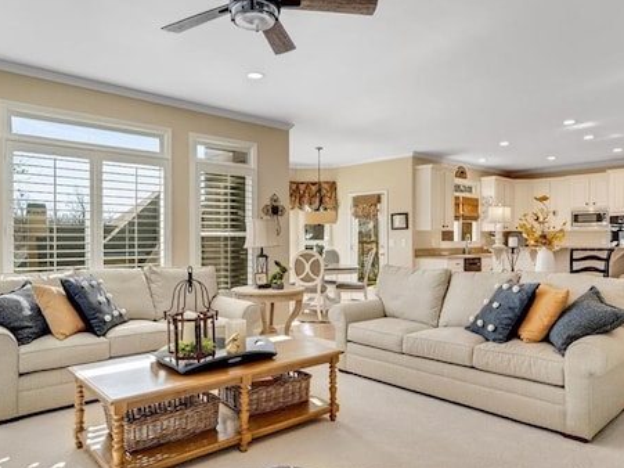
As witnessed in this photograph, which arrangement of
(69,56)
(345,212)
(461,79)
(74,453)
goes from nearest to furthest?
(74,453) < (69,56) < (461,79) < (345,212)

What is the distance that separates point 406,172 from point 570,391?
5.76 meters

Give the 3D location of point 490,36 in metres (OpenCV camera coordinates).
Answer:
(1.34, -1.48, 3.48)

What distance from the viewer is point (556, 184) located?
31.0 feet

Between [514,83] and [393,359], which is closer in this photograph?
[393,359]

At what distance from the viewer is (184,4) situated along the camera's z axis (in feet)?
9.67

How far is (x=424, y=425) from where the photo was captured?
2985 millimetres

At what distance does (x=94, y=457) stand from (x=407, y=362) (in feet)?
7.49

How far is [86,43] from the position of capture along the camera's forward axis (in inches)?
137

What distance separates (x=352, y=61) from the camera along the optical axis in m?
3.96

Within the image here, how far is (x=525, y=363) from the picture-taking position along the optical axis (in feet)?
9.80

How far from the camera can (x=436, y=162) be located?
28.5 feet

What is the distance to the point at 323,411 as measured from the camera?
9.81 feet

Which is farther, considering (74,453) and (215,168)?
(215,168)

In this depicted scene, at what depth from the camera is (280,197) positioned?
6.00 metres

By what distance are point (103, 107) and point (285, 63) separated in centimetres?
192

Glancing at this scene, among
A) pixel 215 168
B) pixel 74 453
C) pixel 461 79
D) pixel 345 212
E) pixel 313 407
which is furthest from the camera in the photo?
pixel 345 212

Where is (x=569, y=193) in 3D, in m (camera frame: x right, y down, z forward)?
(5.11, -0.81, 9.27)

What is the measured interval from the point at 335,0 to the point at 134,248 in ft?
11.0

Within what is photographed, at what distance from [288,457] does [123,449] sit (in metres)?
0.88

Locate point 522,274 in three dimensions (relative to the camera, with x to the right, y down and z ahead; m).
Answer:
(1.69, 0.33, 3.73)

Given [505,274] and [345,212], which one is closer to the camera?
[505,274]

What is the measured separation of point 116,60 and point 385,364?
3.43 metres
